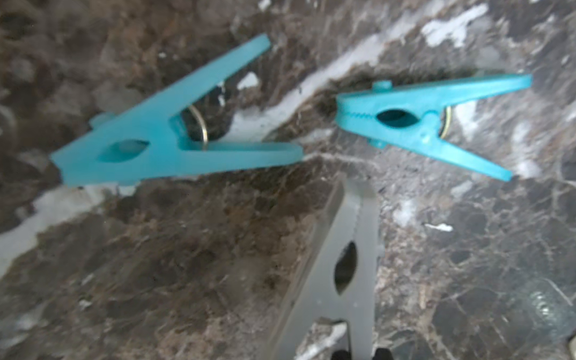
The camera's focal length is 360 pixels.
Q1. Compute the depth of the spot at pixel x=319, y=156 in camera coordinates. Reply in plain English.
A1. Roughly 10.6 cm from the viewpoint.

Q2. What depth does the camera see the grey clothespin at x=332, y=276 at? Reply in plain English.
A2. It's 7.5 cm away.

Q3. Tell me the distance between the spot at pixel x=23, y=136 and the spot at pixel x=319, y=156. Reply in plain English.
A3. roughly 7.4 cm

